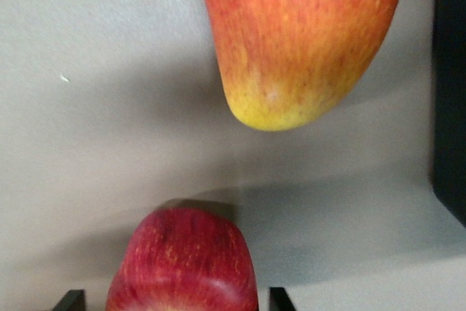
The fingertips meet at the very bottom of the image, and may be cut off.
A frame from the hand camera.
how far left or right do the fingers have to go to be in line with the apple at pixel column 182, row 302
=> 0.4 centimetres to the right
